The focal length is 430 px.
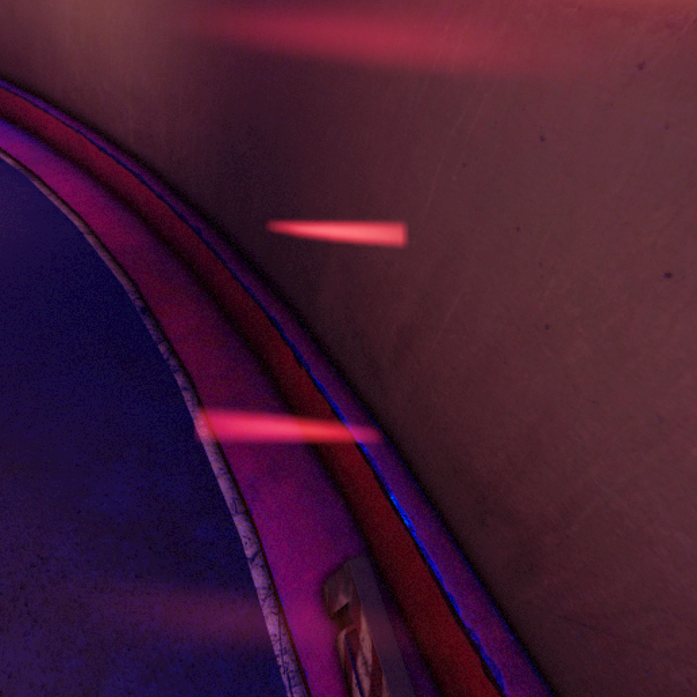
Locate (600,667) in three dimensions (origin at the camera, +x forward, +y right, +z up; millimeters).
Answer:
(4859, 2522, -3206)

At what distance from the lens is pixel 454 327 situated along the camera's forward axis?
595 centimetres

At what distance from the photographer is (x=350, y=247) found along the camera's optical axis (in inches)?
293

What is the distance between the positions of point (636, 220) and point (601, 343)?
3.81ft

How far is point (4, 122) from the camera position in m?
15.8

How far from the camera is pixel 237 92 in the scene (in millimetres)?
9129

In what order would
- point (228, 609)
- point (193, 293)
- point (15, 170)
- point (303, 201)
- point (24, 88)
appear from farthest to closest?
1. point (24, 88)
2. point (15, 170)
3. point (193, 293)
4. point (303, 201)
5. point (228, 609)

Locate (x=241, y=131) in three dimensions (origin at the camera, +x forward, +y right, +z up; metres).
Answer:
(9.37, -2.47, 4.97)

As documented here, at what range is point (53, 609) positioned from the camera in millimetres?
5548

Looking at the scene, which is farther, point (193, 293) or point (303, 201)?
point (193, 293)

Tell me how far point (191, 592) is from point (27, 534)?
8.14 ft

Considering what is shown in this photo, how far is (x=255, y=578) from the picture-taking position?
21.7 feet

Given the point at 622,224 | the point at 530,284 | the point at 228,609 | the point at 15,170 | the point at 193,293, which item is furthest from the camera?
the point at 15,170

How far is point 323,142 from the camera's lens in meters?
7.47

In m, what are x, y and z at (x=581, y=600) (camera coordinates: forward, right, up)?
(4.93, 2.40, -2.60)

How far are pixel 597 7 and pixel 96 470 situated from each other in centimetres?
878

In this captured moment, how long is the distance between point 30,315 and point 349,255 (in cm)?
725

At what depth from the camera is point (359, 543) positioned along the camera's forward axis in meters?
7.38

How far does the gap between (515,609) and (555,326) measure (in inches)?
139

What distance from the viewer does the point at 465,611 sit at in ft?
19.0

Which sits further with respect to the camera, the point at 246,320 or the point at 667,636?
the point at 246,320

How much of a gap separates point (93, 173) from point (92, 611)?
14132 millimetres

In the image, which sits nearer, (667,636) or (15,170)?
(667,636)
